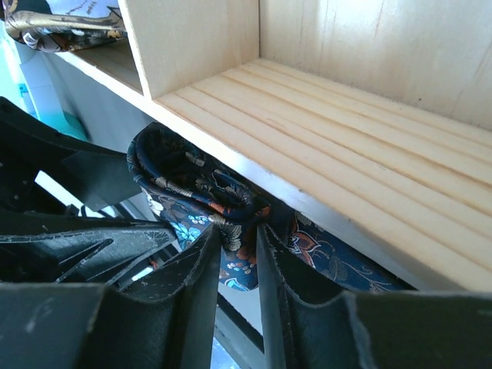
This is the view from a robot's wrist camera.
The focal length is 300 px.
The left/right displacement of the fabric @ 50,26 relative to the tool tip is 5.0 cm to the left.
The gripper's remaining advance to be level with the fabric @ 50,26 is 0.7 cm.
